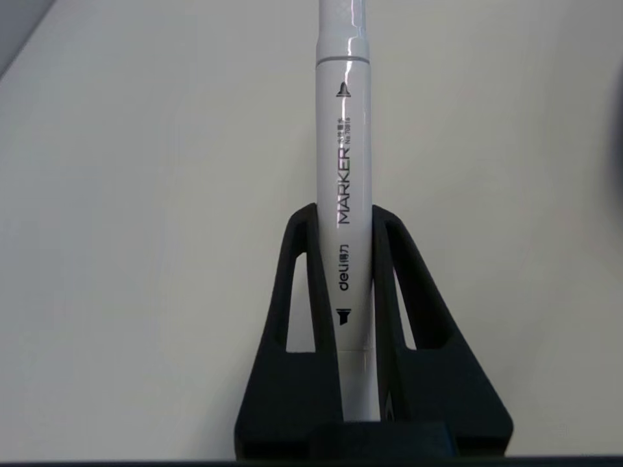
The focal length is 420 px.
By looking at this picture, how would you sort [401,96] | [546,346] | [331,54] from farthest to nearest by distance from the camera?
[401,96] > [546,346] > [331,54]

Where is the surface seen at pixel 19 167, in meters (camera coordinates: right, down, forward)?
(-0.146, -0.033, 0.210)

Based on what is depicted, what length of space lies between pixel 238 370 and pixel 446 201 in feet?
0.406

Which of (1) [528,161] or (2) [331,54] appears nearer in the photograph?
(2) [331,54]

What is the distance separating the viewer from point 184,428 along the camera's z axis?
0.612ft

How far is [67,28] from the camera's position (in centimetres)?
22.0

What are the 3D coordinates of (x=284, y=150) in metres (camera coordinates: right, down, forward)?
(-0.013, -0.040, 0.204)

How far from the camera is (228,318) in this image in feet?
0.632

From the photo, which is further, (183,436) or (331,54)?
(183,436)

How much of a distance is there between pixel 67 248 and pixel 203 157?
0.259ft

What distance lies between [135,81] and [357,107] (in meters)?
0.150

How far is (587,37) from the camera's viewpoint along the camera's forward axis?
203mm

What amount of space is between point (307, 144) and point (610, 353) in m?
0.167

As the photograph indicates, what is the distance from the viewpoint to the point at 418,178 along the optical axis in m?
0.198

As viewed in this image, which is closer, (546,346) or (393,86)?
(546,346)

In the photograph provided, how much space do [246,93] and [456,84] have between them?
10.3cm

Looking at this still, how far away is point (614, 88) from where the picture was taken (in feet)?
0.650

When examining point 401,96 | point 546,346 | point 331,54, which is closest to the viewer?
point 331,54

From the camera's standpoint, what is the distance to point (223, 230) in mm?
199

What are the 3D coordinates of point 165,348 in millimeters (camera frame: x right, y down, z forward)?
(-67, 53, 192)

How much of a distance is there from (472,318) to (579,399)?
5.7 centimetres

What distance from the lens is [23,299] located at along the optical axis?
0.199 metres

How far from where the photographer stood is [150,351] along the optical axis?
192 millimetres
